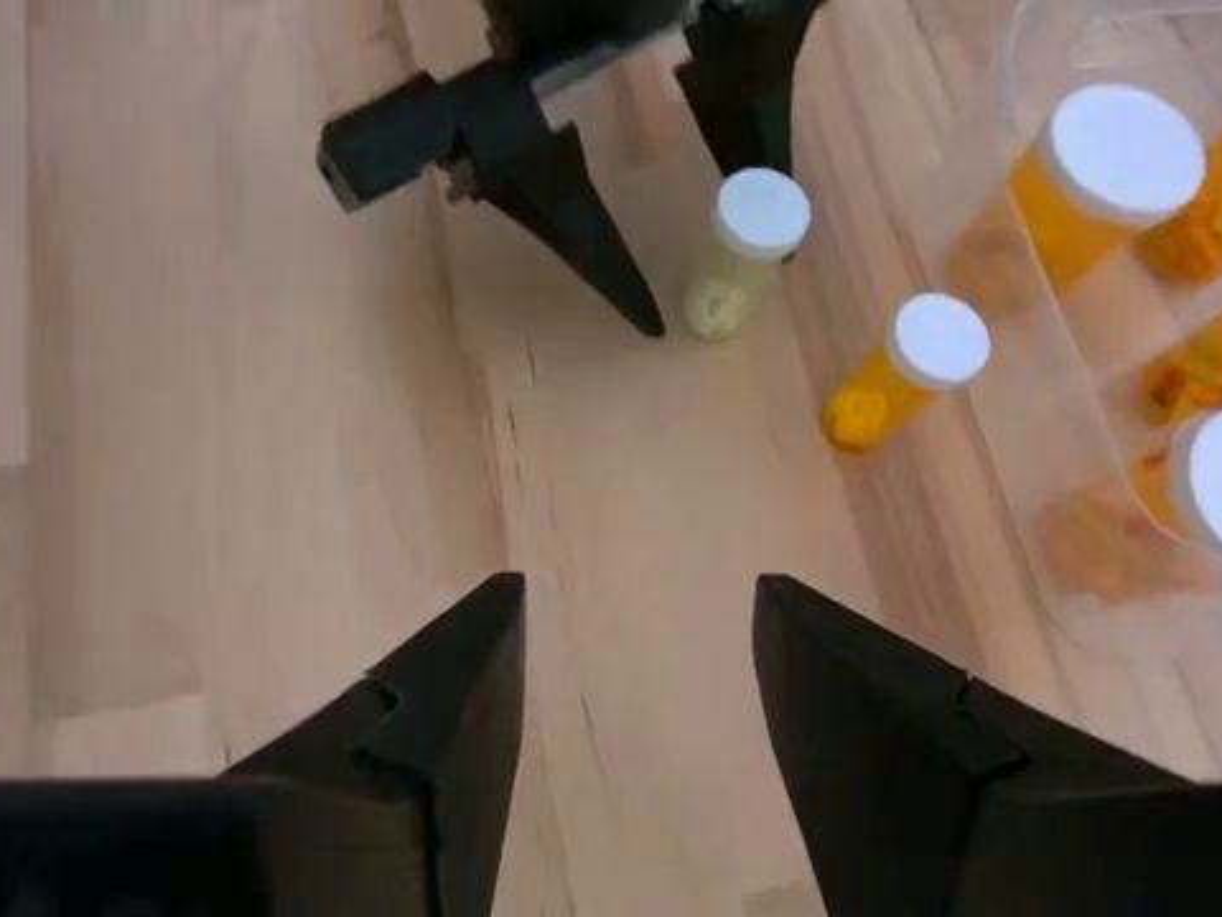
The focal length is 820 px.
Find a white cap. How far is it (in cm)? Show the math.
Location: (1123, 151)
Edge pixels: (1055, 110), (1191, 200)
Apparent size = sqrt((1191 - 1055)^2 + (200 - 110)^2) = 163 px
Real size ≈ 4.6 cm
Depth = focal length * real size / apparent size = 820 * 4.6 / 163 = 23.1 cm
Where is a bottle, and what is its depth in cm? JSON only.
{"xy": [762, 212], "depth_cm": 22.9}
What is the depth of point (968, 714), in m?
0.07
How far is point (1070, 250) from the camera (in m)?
0.26
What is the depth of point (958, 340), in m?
0.22
